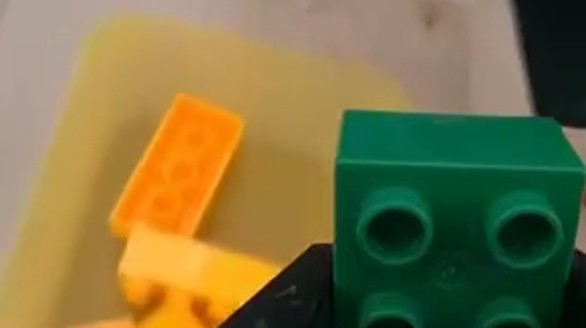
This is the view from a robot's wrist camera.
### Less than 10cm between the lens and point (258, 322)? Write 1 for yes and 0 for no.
1

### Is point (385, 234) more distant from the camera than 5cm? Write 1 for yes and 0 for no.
1

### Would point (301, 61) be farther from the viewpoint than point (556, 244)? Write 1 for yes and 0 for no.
1

